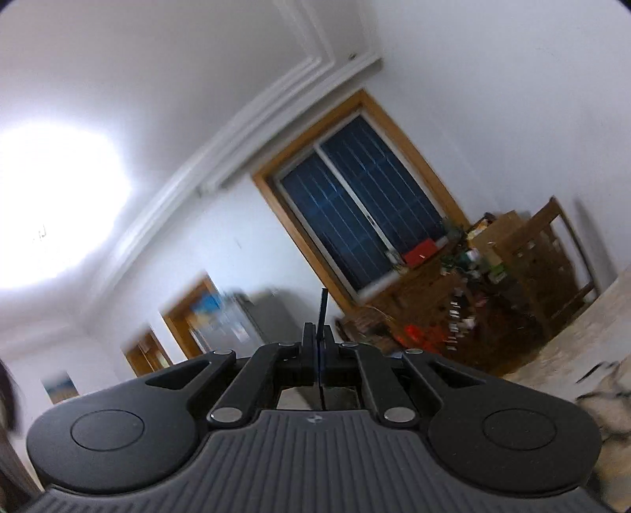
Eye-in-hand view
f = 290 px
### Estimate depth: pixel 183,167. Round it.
231 centimeters

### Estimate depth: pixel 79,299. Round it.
280 centimeters

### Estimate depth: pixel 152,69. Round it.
132 centimeters

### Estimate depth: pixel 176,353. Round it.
307 centimeters

